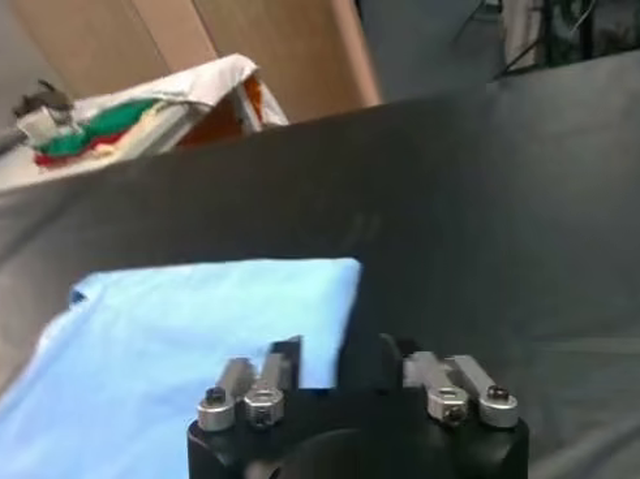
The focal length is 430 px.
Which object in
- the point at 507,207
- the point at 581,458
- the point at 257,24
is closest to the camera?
the point at 581,458

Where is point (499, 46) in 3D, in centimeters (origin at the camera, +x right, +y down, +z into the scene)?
(94.9, -102.0, 226.0)

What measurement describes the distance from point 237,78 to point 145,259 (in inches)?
28.24

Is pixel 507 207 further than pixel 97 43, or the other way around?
pixel 97 43

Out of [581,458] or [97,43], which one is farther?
[97,43]

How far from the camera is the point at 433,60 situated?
8.337ft

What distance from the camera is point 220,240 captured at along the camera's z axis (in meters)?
0.444

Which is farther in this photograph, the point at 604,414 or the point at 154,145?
the point at 154,145

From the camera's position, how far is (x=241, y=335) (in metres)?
0.307

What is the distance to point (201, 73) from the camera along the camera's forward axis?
1.111 metres

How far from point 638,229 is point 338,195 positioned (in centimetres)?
23.2

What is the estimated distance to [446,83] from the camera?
2.254 metres

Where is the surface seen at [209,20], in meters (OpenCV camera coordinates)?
(-0.443, -0.877, 1.721)

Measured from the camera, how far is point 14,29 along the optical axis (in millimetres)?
1907

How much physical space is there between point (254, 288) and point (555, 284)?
0.211m

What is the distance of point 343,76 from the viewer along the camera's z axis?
1909 mm

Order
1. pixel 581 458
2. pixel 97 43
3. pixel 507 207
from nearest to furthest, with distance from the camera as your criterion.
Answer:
1. pixel 581 458
2. pixel 507 207
3. pixel 97 43

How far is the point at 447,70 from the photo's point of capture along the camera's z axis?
2.347 m

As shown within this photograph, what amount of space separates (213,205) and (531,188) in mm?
352

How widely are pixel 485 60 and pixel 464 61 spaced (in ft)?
0.435

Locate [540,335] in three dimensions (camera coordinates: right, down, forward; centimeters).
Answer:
(11.1, 4.8, 21.4)

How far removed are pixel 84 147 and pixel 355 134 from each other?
765 mm

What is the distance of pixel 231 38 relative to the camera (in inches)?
69.38
